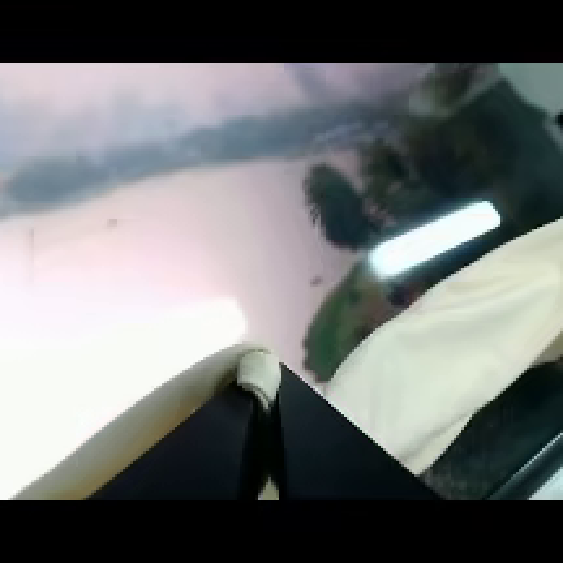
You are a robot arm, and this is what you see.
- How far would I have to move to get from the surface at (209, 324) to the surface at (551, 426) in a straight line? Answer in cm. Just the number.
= 48.5
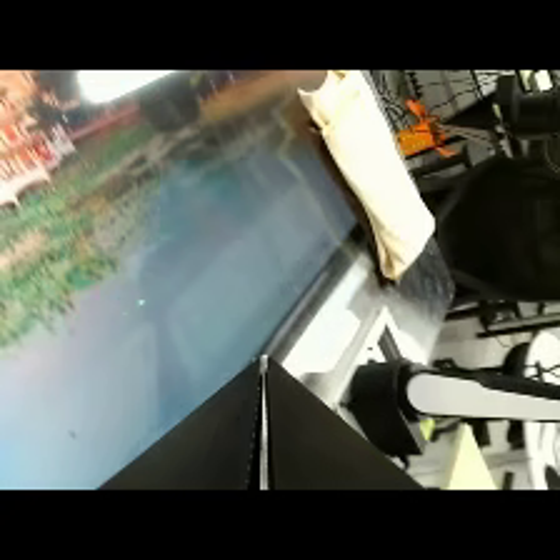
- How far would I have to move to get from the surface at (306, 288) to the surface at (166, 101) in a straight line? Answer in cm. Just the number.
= 31.8
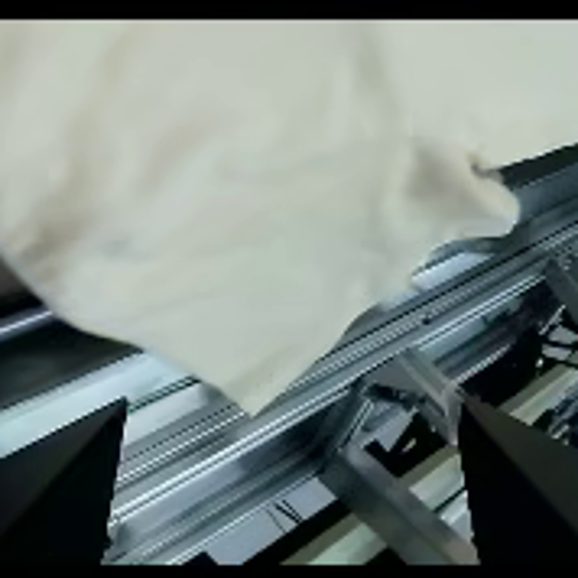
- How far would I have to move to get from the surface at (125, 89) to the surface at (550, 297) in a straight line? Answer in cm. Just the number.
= 54.6
